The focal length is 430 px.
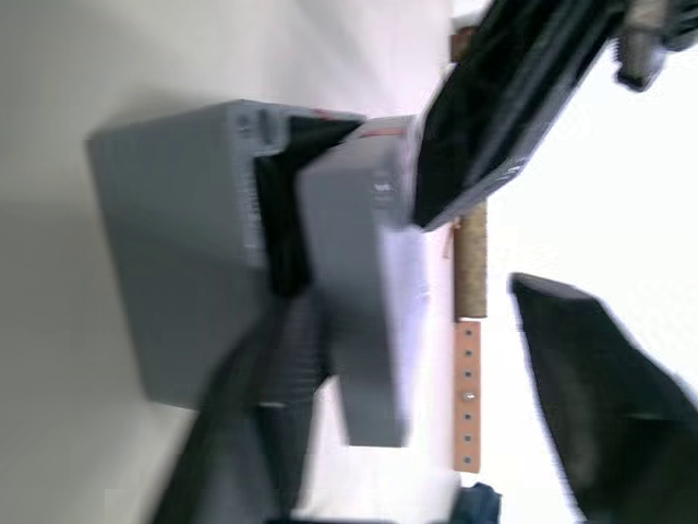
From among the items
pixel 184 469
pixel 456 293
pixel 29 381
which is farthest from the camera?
pixel 456 293

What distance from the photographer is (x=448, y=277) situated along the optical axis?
0.57 m

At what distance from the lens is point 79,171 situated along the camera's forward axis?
9.3 centimetres

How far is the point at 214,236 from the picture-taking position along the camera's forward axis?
0.289 feet

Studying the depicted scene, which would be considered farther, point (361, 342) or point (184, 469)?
point (361, 342)

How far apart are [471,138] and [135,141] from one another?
75 millimetres

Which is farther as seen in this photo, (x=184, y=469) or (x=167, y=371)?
(x=167, y=371)

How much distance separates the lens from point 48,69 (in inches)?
3.47

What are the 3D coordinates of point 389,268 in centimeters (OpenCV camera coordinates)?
(0.8, 0.1, 9.2)

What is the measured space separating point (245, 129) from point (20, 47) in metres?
0.05

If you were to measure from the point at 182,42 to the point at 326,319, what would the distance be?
91mm

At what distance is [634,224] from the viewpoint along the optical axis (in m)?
0.71

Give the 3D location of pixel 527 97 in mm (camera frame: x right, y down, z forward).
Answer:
(42, -39, 102)

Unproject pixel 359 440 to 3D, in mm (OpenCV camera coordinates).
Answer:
(2, 45, 107)

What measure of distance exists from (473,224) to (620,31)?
480 mm

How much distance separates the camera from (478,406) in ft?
1.91

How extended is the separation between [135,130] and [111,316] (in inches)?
1.69

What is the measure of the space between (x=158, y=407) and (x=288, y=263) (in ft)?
0.18

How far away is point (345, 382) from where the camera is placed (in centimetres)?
10.1

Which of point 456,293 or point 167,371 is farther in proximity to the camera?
point 456,293

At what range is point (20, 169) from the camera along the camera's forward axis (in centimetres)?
8.2

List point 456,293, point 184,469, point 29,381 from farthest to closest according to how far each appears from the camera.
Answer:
point 456,293 → point 29,381 → point 184,469

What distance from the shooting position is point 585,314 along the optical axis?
0.08 m
